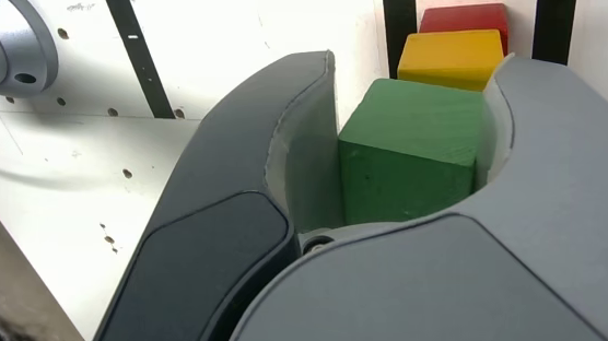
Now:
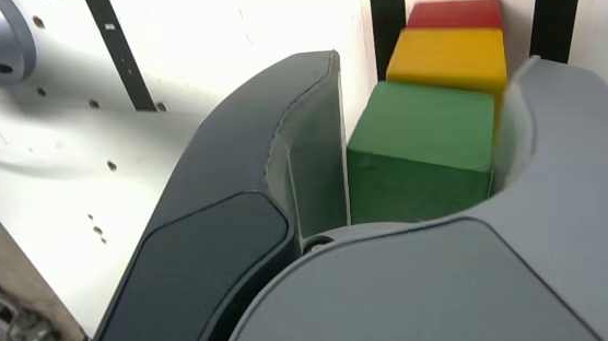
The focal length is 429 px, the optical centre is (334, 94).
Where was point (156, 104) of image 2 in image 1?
[175, 111]
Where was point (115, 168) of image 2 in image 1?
[130, 176]
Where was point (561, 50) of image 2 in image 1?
[561, 51]
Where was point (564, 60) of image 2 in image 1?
[563, 60]
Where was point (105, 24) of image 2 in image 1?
[128, 34]
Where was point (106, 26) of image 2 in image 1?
[129, 36]
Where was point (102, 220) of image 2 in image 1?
[114, 229]
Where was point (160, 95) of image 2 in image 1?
[178, 102]
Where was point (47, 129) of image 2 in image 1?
[64, 138]
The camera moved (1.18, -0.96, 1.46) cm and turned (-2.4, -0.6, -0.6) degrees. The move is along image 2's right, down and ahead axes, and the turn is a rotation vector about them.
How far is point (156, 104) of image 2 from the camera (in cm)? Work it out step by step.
Match in image 1: (175, 111)
Lens distortion: small
Corrected for the turn = (175, 111) rotated by (2.4, 0.6, 0.6) degrees = (180, 91)
Shift in x = 180 − 156 = 24 px
Pixels from centre = 180 − 334 = -154 px
Depth = (focal length × move right − pixels from centre × move ahead) ÷ shift = (429 × 1.18 − (-154) × 1.46) ÷ 24 = (506.22 − (-224.84)) ÷ 24 = 731.06 ÷ 24 = 30.5 cm
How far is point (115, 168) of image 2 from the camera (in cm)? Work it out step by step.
Match in image 1: (130, 176)
Lens distortion: small
Corrected for the turn = (130, 176) rotated by (2.4, 0.6, 0.6) degrees = (136, 155)
Shift in x = 136 − 115 = 21 px
Pixels from centre = 136 − 334 = -198 px
Depth = (focal length × move right − pixels from centre × move ahead) ÷ shift = (429 × 1.18 − (-198) × 1.46) ÷ 21 = (506.22 − (-289.08)) ÷ 21 = 795.3 ÷ 21 = 37.9 cm
